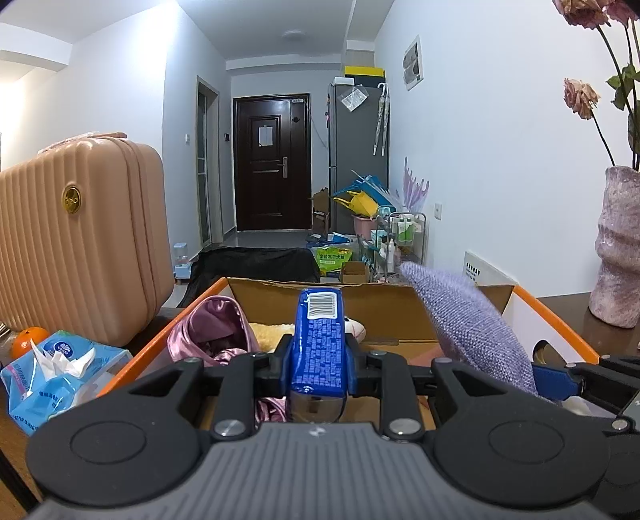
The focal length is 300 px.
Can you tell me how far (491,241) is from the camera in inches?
42.02

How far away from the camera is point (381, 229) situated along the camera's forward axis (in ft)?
6.614

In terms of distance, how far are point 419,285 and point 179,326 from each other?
152 mm

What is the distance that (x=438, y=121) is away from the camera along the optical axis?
4.841 ft

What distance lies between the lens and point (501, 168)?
0.948 metres

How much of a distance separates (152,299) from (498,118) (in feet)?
4.026

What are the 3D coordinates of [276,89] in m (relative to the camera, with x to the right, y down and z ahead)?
(-0.625, -2.642, 3.850)

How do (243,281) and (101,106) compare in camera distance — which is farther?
(101,106)

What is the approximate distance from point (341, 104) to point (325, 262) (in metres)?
1.475

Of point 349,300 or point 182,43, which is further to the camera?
point 182,43

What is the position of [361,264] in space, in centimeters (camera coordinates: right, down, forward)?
(30.8, -2.3, 218.1)

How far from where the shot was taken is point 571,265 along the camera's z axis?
61.3 centimetres

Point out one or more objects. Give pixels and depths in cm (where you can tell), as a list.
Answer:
- ribbed pink suitcase (80, 239): 22.2 cm
- blue packet (320, 340): 13.2 cm
- open cardboard box (383, 308): 30.3 cm
- open tissue pack (52, 372)
- orange (29, 338)
- pink satin pouch (211, 332): 18.3 cm

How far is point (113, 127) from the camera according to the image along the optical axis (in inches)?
78.37

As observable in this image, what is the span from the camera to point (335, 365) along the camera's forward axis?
0.392 ft

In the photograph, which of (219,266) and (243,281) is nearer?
(243,281)

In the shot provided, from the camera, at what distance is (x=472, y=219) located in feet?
4.004

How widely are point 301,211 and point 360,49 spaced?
2508 millimetres
